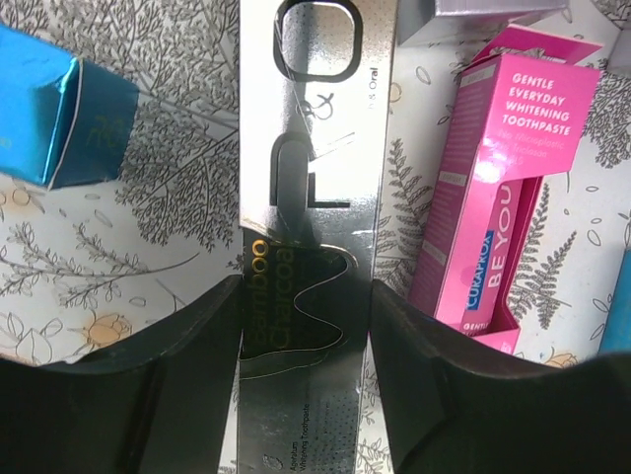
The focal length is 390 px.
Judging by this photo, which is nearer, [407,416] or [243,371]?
[407,416]

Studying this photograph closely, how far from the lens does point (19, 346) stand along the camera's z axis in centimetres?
17.2

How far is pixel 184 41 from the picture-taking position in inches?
5.81

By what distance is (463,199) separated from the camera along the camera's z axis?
5.36 inches

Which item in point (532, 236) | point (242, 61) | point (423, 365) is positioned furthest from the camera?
point (532, 236)

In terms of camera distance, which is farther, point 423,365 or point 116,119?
point 116,119

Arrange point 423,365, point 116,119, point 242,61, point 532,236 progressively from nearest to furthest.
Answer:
point 423,365 → point 242,61 → point 116,119 → point 532,236

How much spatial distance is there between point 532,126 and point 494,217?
0.111 feet

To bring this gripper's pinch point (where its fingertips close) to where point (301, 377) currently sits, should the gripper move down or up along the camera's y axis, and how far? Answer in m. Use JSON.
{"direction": "down", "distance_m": 0.031}

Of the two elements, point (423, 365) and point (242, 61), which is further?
point (242, 61)

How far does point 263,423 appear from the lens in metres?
0.144

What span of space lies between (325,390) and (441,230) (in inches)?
2.94

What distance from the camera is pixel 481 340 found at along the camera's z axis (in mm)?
150

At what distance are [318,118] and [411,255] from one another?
8.3 cm

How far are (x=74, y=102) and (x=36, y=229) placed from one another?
0.079 metres

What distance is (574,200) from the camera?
0.174 metres

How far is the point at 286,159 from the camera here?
123mm

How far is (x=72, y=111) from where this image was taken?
0.355ft

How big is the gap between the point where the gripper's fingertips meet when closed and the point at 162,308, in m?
0.069

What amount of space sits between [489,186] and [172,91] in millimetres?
125

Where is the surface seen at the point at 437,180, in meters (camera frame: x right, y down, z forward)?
(0.055, -0.025, 0.163)

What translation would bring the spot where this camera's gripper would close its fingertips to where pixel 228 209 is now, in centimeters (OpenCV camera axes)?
(-3.2, -3.1, 1.5)

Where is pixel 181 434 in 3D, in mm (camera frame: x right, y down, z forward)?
(-27, 42, 83)

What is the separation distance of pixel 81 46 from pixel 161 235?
78 mm

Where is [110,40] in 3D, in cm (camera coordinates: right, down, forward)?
(-7.5, -7.6, 14.6)

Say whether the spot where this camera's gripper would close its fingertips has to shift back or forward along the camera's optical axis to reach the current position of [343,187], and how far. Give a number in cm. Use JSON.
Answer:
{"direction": "back", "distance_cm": 2.5}

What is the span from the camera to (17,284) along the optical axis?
0.166 metres
